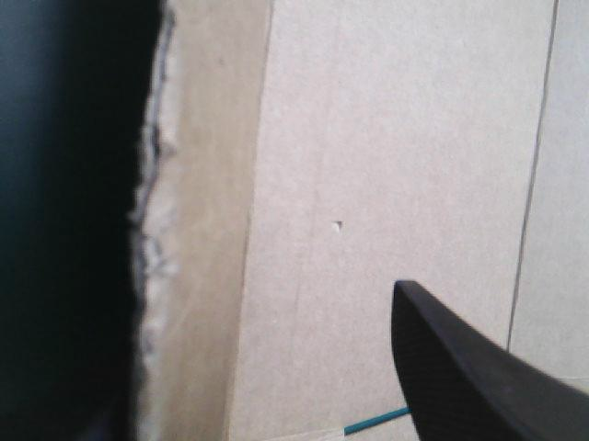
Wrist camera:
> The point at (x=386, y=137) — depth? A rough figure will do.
21 cm
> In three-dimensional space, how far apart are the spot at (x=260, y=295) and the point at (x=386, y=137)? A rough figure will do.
9 cm
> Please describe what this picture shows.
The picture shows a close-up view of light brown cardboard surfaces with a rough edge beside a dark area on the left, a teal strip near the bottom, and a dark, blurred finger-like shape at the lower right.
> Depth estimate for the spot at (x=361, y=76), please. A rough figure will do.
19 cm
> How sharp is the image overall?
The image is somewhat soft and blurry, particularly at the dark shape in the lower right.
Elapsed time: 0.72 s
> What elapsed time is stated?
0.72 s
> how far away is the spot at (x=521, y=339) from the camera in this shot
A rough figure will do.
29 cm
